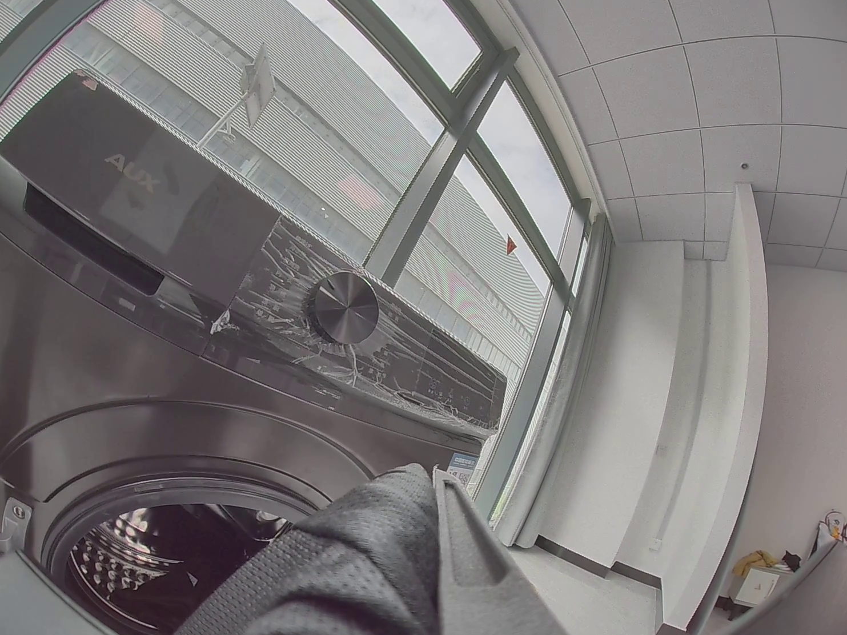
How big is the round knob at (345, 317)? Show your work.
Real size: about 5.8 cm
Opposite edges: (345, 271), (345, 344)
Size in pixels = 344 - 271 = 73 px
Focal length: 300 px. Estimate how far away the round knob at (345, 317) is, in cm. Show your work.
Distance = focal length * real size / size in pixels = 300 * 5.8 / 73 = 23.8 cm
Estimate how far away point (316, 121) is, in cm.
96.0
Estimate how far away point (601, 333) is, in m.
2.341
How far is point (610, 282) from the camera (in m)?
2.492
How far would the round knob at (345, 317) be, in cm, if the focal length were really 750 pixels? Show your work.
Distance = focal length * real size / size in pixels = 750 * 5.8 / 73 = 59.6 cm
